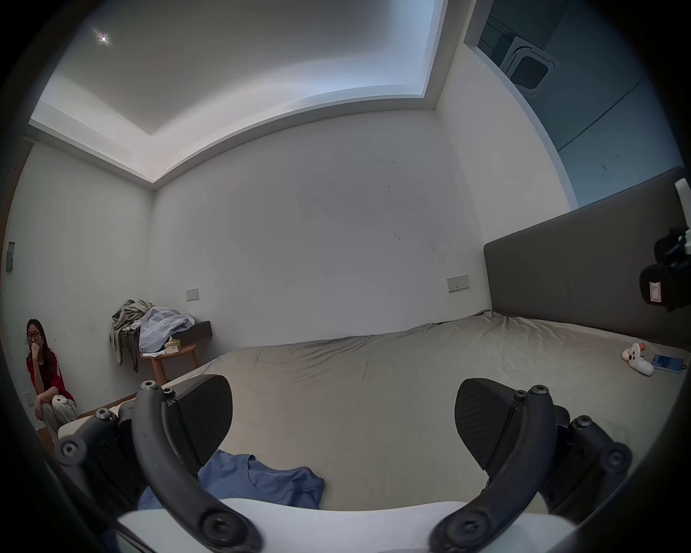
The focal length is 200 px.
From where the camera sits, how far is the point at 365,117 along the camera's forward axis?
1.44 meters

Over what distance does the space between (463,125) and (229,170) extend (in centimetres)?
201.3

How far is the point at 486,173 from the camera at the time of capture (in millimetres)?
1070

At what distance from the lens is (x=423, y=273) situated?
1347 mm

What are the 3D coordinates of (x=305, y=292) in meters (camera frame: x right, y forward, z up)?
(-0.284, 1.413, -0.102)

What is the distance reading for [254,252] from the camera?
4.792ft

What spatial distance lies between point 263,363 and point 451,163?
1951 millimetres

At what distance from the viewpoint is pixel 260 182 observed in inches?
58.56

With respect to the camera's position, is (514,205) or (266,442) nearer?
(266,442)

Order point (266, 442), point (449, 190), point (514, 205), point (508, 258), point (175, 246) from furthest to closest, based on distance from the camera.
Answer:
point (175, 246) > point (449, 190) > point (508, 258) > point (514, 205) > point (266, 442)

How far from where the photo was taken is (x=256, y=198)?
4.863 ft

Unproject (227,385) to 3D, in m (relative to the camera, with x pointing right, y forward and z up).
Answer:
(-0.058, 0.081, -0.053)

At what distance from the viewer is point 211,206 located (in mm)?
1521

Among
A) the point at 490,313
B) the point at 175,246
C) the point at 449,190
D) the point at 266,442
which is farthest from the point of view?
the point at 175,246

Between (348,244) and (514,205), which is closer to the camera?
(514,205)

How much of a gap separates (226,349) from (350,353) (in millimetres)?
1111

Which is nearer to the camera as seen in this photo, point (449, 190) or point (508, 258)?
point (508, 258)

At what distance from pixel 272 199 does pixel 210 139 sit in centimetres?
110.9

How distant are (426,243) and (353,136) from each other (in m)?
1.06

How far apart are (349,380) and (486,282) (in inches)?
48.25

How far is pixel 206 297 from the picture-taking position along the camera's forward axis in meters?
1.49

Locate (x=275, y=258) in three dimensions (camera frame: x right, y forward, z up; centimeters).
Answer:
(-51.9, 144.4, 14.1)

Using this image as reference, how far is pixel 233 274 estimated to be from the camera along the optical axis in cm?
147.0
